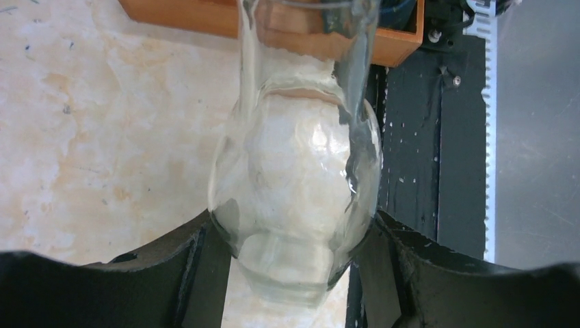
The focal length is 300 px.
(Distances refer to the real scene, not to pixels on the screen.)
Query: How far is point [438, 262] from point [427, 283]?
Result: 0.5in
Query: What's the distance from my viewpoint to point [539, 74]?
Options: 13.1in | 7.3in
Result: 13.1in
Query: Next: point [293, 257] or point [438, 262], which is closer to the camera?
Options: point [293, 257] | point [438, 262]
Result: point [438, 262]
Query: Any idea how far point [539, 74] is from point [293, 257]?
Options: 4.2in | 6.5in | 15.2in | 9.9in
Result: 15.2in
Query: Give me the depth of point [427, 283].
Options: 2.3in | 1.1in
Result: 2.3in
